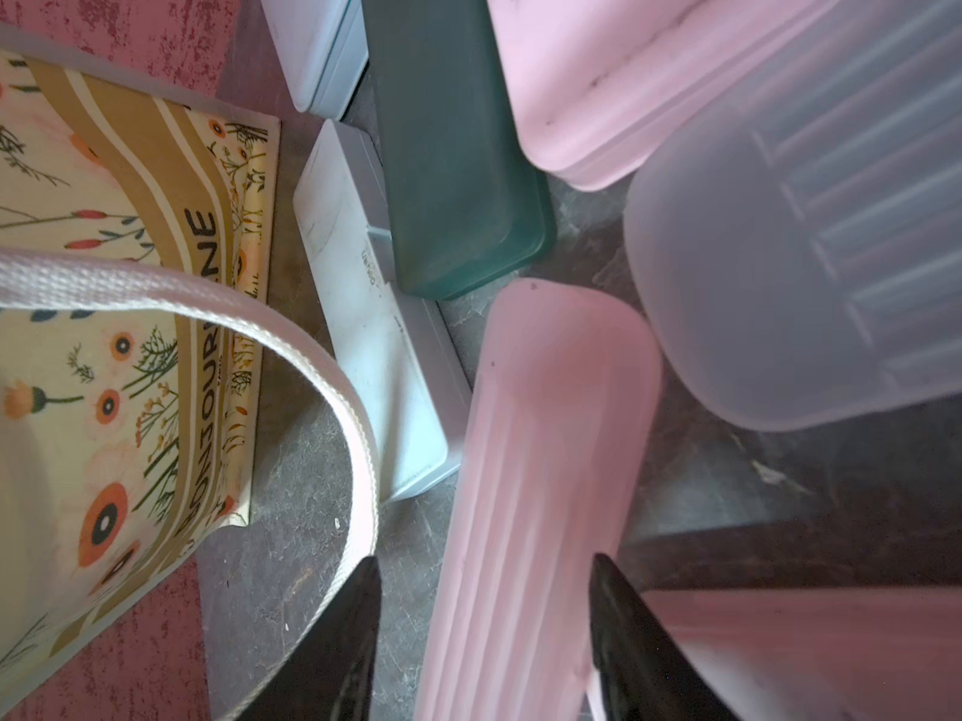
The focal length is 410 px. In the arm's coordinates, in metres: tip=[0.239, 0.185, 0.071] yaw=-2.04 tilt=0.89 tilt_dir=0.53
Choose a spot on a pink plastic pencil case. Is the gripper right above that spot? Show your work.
Pink plastic pencil case: pixel (507, 679)
Spot straight below the gripper: (611, 511)
Offset right in the picture ≈ -0.016 m
Offset up in the picture ≈ -0.045 m
Picture right, in the arm's axes = (cos(yaw), sin(yaw)) = (cos(-2.04), sin(-2.04)) = (-0.452, -0.892)
Picture up, in the arm's axes = (-sin(yaw), cos(yaw)) = (0.892, -0.452)
Move = offset right × picture right + offset up × picture up = -0.016 × (-0.452, -0.892) + (-0.045) × (0.892, -0.452) = (-0.033, 0.035) m
New position = tip + move = (0.239, 0.185) + (-0.033, 0.035) = (0.206, 0.220) m
Distance to move = √((-0.033)² + 0.035²) = 0.048 m
Lined up (within 0.02 m)? 0.048 ≥ 0.02, so no
